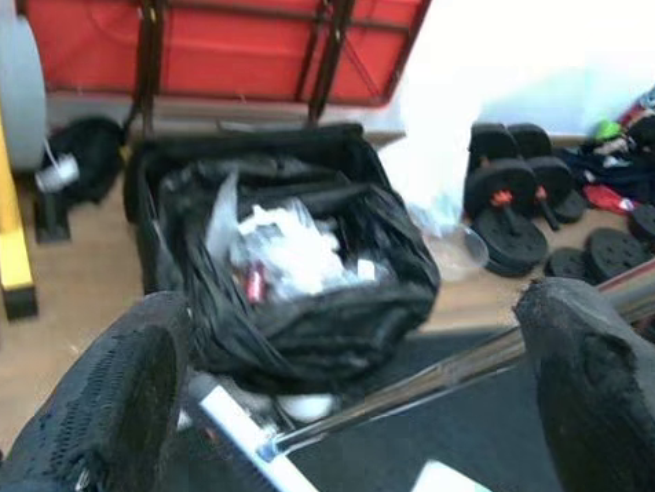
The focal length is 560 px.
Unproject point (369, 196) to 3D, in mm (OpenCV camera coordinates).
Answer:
(83, -98, 1079)

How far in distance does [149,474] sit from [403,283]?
3.159 feet

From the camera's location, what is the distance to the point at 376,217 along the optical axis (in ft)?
3.520

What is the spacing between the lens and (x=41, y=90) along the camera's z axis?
0.942 metres

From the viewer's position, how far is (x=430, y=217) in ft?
4.678

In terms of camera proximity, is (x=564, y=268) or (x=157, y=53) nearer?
(x=157, y=53)

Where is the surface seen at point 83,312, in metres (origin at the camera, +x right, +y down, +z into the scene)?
(-0.449, 0.121, 1.029)

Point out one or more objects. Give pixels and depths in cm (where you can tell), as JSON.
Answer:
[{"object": "wood floor", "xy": [87, 280]}, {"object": "full rubbish bag", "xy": [293, 272], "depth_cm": 98.8}]

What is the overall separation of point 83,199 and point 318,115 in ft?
1.843

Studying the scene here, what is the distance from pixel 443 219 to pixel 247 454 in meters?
0.874

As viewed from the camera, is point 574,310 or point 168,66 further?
point 168,66

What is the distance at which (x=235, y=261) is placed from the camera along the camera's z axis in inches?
39.50

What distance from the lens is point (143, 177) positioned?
3.021ft

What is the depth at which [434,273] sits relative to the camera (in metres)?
1.020

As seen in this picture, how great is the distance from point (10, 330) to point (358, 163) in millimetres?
719

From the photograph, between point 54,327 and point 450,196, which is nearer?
point 54,327

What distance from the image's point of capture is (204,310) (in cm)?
81.7

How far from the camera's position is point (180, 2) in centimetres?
105.9
